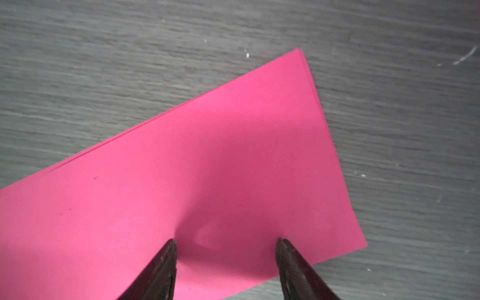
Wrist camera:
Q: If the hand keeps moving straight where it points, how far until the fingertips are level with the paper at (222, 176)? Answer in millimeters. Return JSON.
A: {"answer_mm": 12}
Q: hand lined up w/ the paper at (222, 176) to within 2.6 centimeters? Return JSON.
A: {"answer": false}
